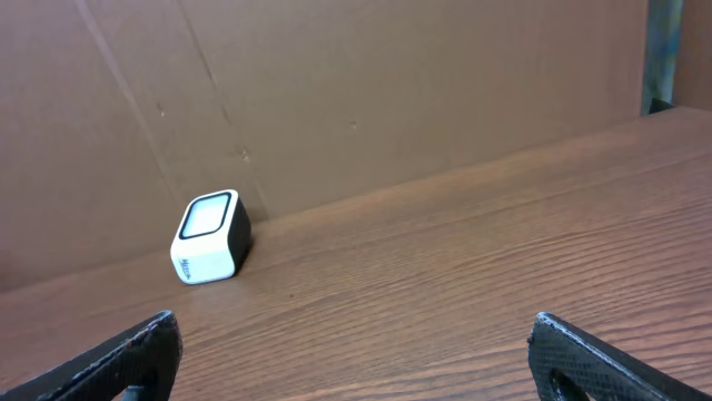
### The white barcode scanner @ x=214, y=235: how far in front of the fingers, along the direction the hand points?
approx. 35.8 centimeters

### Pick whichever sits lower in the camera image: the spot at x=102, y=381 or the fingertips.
the spot at x=102, y=381

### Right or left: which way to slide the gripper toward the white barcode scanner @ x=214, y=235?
left

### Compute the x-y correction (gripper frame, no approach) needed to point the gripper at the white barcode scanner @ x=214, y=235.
left by 19.4 centimeters, then down by 18.1 centimeters

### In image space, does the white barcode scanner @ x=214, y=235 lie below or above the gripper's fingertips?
above

